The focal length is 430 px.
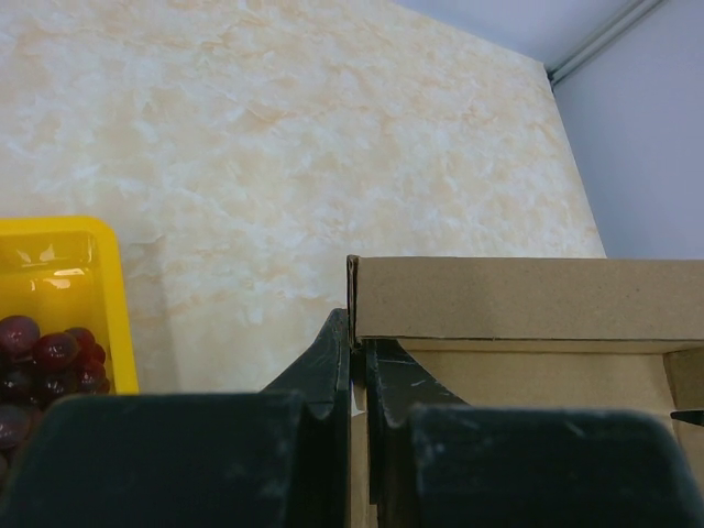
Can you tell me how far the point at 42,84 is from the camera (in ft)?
1.135

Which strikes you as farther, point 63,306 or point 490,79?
point 490,79

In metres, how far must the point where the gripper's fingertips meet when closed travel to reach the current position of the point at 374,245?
0.309

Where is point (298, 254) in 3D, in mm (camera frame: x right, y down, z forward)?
(-56, -10, 408)

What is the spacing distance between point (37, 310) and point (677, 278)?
1.168 feet

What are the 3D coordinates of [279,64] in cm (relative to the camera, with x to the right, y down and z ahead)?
(-8.6, -22.3, 47.5)

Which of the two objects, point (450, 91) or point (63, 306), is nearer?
point (63, 306)

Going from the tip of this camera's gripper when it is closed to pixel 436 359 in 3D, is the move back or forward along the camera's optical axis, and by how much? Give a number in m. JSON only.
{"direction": "forward", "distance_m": 0.028}

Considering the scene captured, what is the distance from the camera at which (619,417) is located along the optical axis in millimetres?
33

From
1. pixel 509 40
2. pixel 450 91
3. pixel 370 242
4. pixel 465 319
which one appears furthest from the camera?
pixel 509 40

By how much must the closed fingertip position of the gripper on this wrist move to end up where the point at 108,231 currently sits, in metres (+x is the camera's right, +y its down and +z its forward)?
(-0.163, -0.041, 0.127)

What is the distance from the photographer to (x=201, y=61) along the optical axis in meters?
0.427

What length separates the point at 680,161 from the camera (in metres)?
0.638

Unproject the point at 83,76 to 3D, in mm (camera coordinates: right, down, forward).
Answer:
(-235, -161, 364)

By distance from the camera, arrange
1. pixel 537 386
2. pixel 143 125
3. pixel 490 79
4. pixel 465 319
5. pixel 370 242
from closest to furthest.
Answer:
pixel 465 319, pixel 537 386, pixel 143 125, pixel 370 242, pixel 490 79

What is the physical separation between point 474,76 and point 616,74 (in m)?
0.277

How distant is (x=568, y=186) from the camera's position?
2.237 ft

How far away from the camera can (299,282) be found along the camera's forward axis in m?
0.399

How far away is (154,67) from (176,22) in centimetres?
6.5

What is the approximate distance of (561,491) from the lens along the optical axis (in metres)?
0.029

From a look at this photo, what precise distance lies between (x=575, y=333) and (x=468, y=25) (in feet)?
2.375

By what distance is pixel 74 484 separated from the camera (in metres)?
0.030

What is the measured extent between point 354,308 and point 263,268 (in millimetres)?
291

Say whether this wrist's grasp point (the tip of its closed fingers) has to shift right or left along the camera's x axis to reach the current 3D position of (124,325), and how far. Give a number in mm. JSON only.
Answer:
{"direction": "left", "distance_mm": 145}

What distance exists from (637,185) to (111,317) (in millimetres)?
756

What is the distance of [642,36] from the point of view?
693 mm
